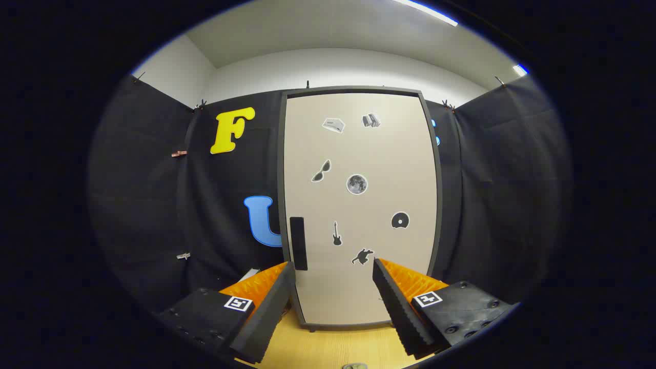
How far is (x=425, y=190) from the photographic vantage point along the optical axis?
324 millimetres

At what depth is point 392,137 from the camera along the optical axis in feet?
1.094

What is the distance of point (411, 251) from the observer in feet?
1.071

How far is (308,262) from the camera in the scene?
35.1 cm

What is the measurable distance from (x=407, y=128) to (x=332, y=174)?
21.2 cm

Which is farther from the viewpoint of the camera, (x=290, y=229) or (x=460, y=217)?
(x=460, y=217)

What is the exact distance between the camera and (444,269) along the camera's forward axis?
896 millimetres

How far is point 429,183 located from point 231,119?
40.06 inches

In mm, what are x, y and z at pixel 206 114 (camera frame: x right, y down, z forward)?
(-808, -572, 743)

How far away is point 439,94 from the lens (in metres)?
0.975

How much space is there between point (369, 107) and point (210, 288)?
128.6cm

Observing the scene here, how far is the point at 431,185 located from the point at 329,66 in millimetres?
1201

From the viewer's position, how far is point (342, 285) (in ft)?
1.143

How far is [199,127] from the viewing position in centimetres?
73.4

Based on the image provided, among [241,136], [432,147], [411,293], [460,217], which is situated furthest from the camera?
[460,217]

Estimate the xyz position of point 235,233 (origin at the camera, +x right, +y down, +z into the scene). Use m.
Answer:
(-0.516, 0.262, 0.767)

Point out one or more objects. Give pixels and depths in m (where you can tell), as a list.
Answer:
- light wooden table (333,343)
- dark vertical handle (297,242): 0.351 m
- tall cabinet (358,204): 0.340 m
